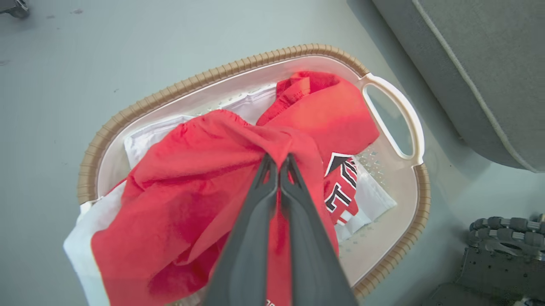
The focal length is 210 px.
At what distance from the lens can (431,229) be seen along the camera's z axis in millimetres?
394

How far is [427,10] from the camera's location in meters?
0.334

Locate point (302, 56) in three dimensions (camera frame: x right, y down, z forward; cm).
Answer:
(3.2, -9.7, 22.3)

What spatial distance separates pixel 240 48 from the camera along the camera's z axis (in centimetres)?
37.0

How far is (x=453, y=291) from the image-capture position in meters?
0.311

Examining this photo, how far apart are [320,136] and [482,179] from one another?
0.527 meters

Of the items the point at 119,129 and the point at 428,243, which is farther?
the point at 428,243

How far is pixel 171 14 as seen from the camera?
1.148 ft

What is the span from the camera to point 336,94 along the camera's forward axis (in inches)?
7.70

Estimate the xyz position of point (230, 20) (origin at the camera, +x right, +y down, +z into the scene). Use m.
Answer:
(-0.077, -0.232, 0.376)

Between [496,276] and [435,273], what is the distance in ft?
0.317

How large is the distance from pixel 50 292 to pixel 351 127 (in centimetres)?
40.6

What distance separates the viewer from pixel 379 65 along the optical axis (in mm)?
445

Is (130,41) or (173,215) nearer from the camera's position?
(173,215)

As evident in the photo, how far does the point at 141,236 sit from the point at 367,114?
201 mm

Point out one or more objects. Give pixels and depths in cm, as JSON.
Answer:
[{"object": "red clothing", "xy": [191, 178], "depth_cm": 13.0}, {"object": "white liner", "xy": [144, 137], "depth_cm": 18.3}]

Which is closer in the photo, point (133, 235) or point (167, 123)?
point (133, 235)

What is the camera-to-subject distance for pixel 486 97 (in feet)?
1.053
